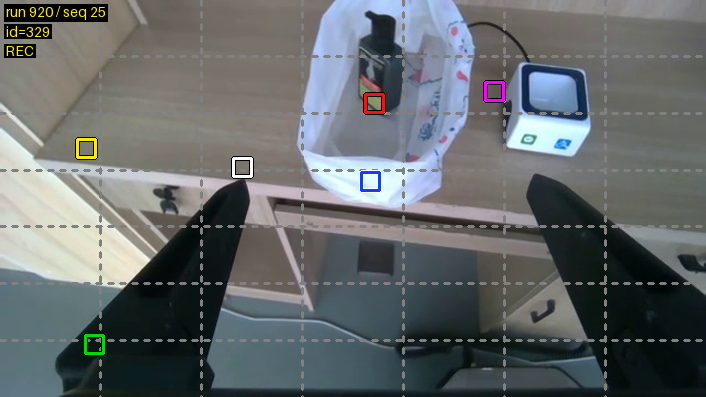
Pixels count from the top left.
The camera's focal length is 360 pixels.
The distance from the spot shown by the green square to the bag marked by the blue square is 320mm.
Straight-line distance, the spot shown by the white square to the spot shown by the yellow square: 220mm.
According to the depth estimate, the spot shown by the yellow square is 484mm from the camera.
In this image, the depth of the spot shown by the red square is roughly 512mm.
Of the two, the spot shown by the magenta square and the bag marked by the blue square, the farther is the spot shown by the magenta square.
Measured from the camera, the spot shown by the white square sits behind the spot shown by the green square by 396mm.
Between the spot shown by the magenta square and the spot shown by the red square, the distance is 192mm.
